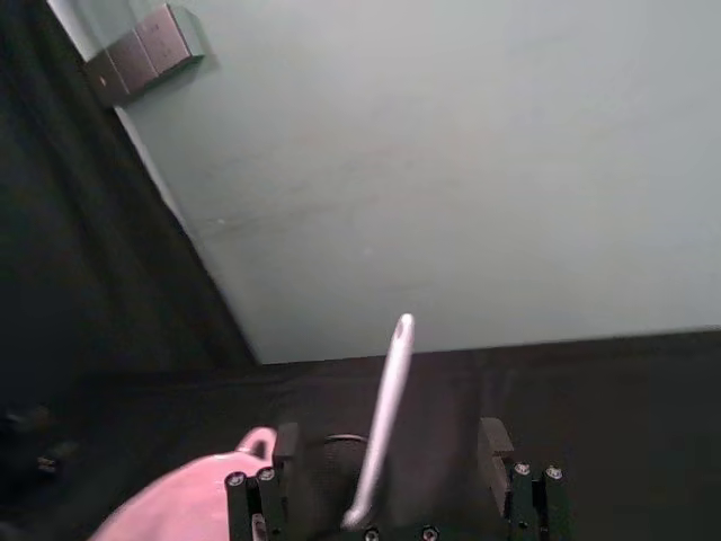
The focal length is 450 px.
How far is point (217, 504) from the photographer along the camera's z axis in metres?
0.386

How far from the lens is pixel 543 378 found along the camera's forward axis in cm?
43.4

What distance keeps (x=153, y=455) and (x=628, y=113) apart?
30.48 inches

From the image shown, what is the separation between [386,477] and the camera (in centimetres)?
39.9

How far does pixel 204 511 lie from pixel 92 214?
26.36 inches

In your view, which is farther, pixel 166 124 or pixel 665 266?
pixel 166 124

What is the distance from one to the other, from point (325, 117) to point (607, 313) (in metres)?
0.602

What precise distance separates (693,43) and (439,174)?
1.188ft

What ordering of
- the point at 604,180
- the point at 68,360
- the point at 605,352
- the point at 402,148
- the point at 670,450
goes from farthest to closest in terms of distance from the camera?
the point at 68,360
the point at 402,148
the point at 604,180
the point at 605,352
the point at 670,450

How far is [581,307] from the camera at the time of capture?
31.08 inches

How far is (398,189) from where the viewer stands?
782 millimetres

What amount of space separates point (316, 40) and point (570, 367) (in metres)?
0.594

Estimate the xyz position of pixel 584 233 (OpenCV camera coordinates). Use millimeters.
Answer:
(364, -61, 717)

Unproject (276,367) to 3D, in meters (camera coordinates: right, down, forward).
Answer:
(-0.119, 0.138, 0.632)

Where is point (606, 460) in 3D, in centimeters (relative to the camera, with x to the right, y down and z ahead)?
(19.4, 14.9, 34.6)

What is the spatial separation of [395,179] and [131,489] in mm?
590

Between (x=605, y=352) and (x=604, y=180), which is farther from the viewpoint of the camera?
(x=604, y=180)

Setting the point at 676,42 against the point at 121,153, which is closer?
the point at 676,42

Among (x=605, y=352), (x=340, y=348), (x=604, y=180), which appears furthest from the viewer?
(x=340, y=348)

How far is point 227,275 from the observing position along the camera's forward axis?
1052 mm

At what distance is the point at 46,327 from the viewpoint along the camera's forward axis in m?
0.796

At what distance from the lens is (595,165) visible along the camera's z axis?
2.151ft

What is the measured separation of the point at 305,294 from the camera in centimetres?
99.7
